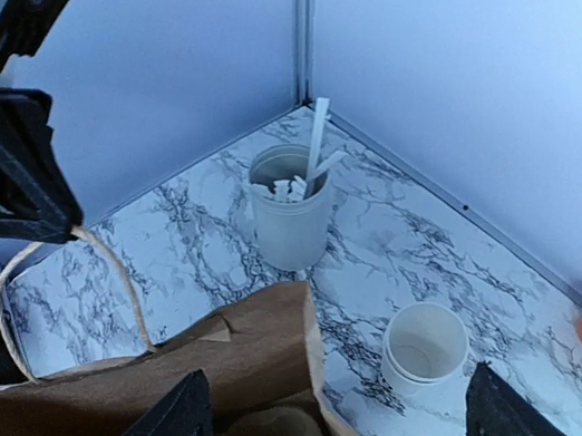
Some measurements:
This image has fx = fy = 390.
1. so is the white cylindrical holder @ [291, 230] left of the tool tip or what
Yes.
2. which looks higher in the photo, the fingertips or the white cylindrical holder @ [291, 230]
The white cylindrical holder @ [291, 230].
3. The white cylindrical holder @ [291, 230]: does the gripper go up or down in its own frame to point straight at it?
Down.
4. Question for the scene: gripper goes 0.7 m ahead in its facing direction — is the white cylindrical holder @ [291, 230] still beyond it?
No.
